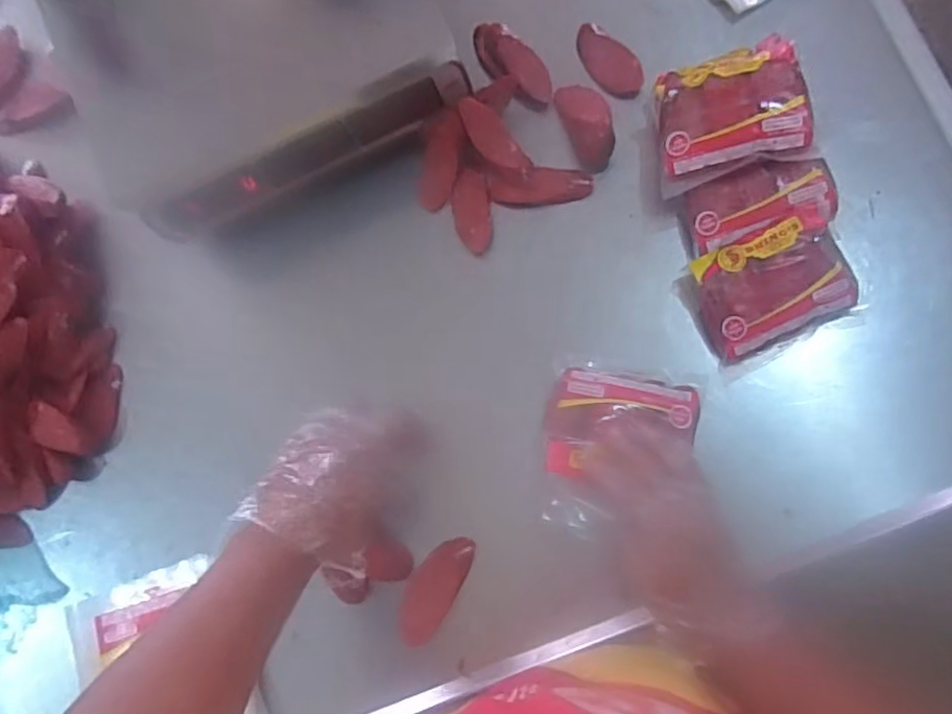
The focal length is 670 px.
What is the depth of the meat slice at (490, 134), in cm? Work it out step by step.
Opposite edges: (468, 96), (519, 172)
True span ~ 9.2 cm
Apparent span = sqrt((519 - 468)**2 + (172 - 96)**2) = 92 px
Depth = focal length * true span / apparent span = 670 * 9.2 / 92 = 67.0 cm
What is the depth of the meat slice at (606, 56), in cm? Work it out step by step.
Opposite edges: (578, 30), (640, 92)
True span ~ 9.1 cm
Apparent span = sqrt((640 - 578)**2 + (92 - 30)**2) = 88 px
Depth = focal length * true span / apparent span = 670 * 9.1 / 88 = 69.3 cm
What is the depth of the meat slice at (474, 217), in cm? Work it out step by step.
Opposite edges: (464, 167), (479, 257)
True span ~ 9.4 cm
Apparent span = sqrt((479 - 464)**2 + (257 - 167)**2) = 91 px
Depth = focal length * true span / apparent span = 670 * 9.4 / 91 = 69.2 cm
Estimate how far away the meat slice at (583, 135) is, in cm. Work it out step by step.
Opposite edges: (565, 85), (603, 171)
True span ~ 9.4 cm
Apparent span = sqrt((603 - 565)**2 + (171 - 85)**2) = 94 px
Depth = focal length * true span / apparent span = 670 * 9.4 / 94 = 67.0 cm
